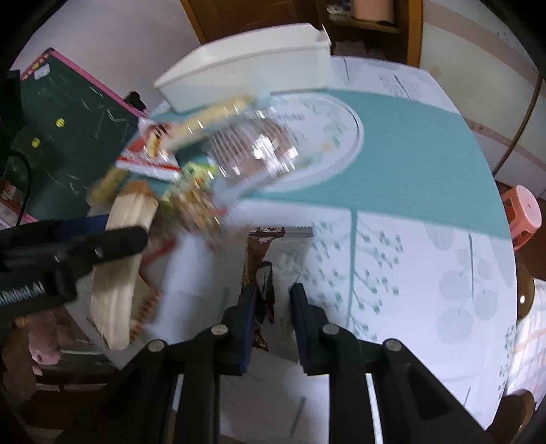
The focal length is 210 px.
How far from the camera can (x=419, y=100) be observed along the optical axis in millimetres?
220

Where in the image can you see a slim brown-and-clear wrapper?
(263,270)

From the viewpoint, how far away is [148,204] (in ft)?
0.446

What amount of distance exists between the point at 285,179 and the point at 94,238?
171 mm

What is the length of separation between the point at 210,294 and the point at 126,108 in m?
0.747

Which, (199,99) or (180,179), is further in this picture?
(199,99)

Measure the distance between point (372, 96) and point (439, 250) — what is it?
0.243 metres

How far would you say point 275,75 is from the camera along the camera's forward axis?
0.244 meters

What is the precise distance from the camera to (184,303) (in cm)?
17.1

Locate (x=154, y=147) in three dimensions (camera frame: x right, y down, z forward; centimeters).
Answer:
(-15.1, -11.1, 21.6)

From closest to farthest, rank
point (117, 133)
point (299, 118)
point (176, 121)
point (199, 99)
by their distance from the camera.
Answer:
point (299, 118), point (199, 99), point (176, 121), point (117, 133)

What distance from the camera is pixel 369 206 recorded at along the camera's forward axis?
0.171 m

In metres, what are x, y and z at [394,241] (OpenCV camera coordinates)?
(0.101, 0.005, 0.153)

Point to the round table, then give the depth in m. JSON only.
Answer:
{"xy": [427, 239], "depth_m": 0.146}

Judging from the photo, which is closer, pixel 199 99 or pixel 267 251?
pixel 267 251

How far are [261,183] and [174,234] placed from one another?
107 millimetres

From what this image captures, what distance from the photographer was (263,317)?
9.7cm

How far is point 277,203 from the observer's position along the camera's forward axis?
0.192 m

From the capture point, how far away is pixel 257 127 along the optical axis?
0.592ft
